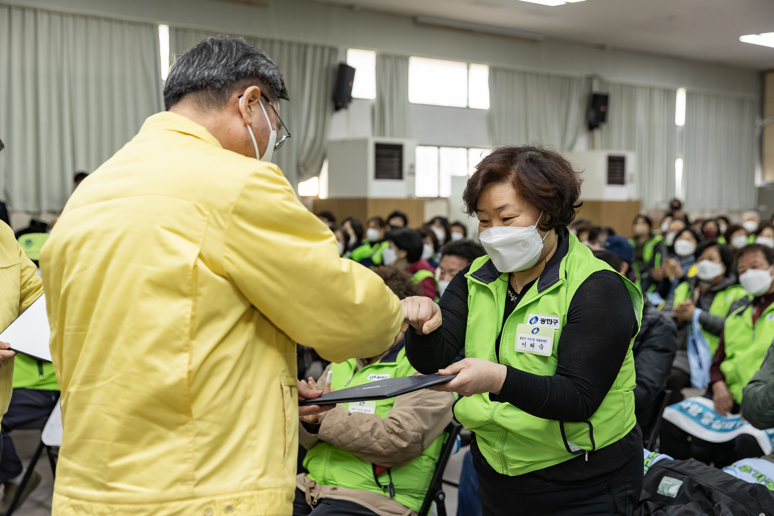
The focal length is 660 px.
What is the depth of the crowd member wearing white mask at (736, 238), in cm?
691.0
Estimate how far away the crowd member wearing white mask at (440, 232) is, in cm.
774.2
